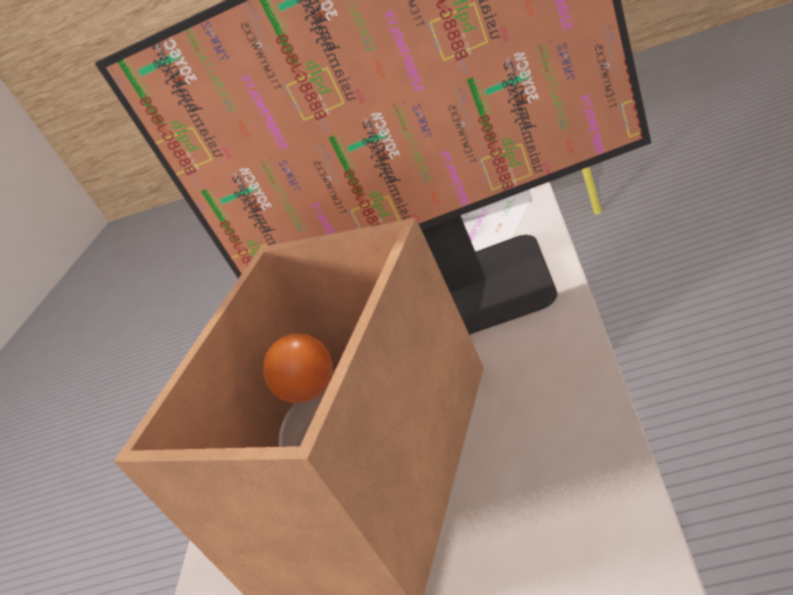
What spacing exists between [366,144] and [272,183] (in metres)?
0.124

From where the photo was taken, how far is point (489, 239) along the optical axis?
1.040 metres

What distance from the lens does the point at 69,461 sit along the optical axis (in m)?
2.696

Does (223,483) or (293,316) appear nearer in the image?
(223,483)

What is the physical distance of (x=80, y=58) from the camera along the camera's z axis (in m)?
4.002

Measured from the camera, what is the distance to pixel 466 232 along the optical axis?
905mm

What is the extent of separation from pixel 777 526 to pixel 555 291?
3.172 ft

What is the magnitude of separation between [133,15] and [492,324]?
3.647m

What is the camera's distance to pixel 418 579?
0.629 m

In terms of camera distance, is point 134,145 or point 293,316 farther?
point 134,145

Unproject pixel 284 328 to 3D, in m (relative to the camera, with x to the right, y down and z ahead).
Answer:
(-0.129, 0.036, 0.810)

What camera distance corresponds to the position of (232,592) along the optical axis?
0.723 m

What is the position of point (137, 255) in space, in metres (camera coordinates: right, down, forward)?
(-1.504, -0.244, 4.069)

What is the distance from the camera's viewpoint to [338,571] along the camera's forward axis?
2.014 feet

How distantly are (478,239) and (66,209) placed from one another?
4.060m

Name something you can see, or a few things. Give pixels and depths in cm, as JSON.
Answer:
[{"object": "monitor", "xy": [385, 122], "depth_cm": 80.5}]

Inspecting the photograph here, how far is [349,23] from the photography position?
29.17 inches

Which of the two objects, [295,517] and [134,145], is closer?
[295,517]
